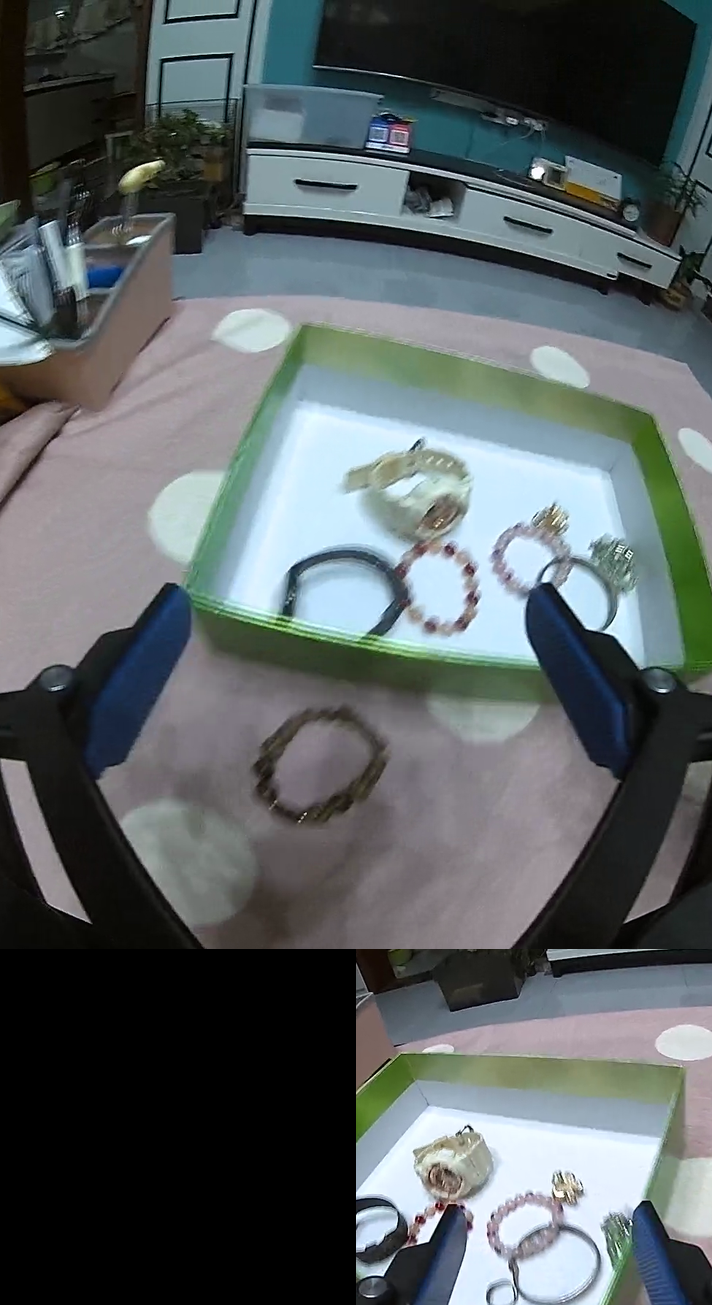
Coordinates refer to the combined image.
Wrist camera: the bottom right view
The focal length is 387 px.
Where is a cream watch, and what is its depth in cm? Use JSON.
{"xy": [452, 1168], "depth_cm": 27.9}
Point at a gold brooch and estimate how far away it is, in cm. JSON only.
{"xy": [566, 1186], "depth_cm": 27.2}
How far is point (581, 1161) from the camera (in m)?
0.303
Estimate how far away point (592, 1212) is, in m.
0.264
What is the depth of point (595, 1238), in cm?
24.7
